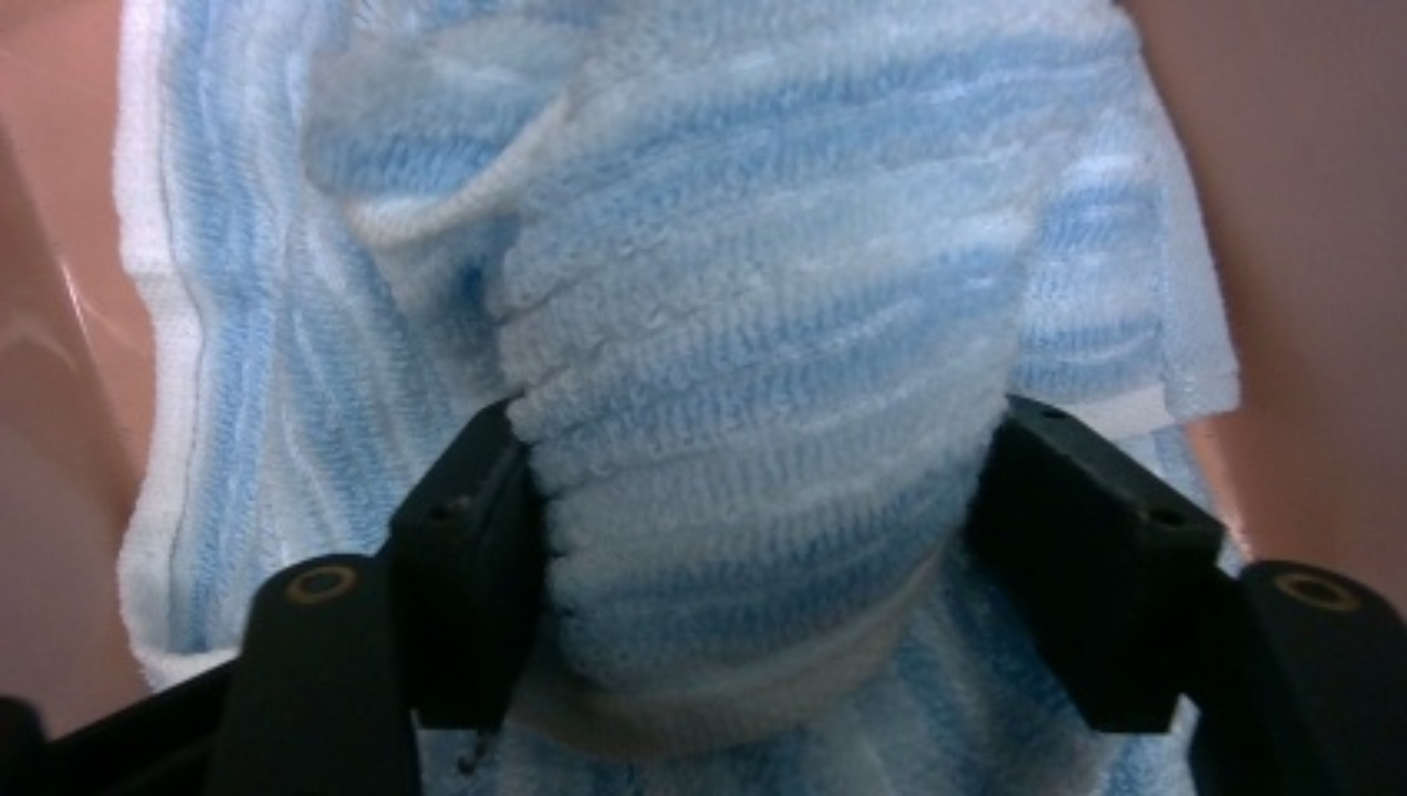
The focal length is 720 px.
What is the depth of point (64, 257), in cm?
12.5
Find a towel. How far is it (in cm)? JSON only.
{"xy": [764, 283], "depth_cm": 7.4}
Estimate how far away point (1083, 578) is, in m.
0.07
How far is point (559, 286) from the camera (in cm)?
7.8
